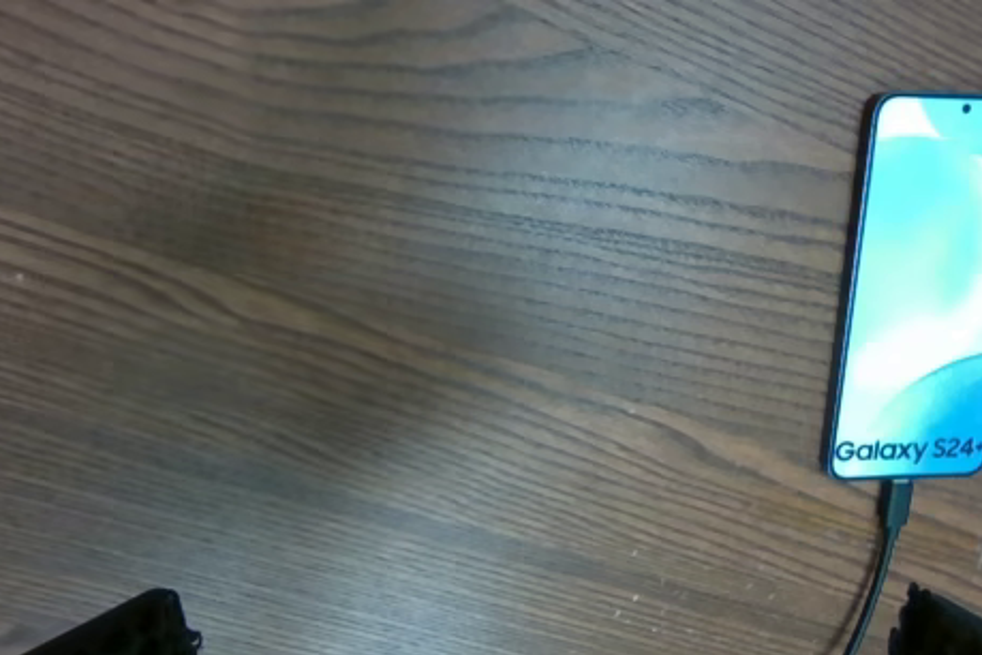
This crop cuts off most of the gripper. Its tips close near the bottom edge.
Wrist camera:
Compute the depth of the phone at pixel x=948, y=180 in camera coordinates.
1: 27.2 centimetres
2: 17.0 centimetres
Answer: 1
How far should the hand move laterally to line up with the phone at pixel x=948, y=180?
1: right: 16.7 centimetres
2: left: 16.7 centimetres
Answer: 1
Tool frame: the phone at pixel x=948, y=180's up/down offset from the tool axis?
1: up: 2.5 centimetres
2: down: 2.5 centimetres
Answer: 1
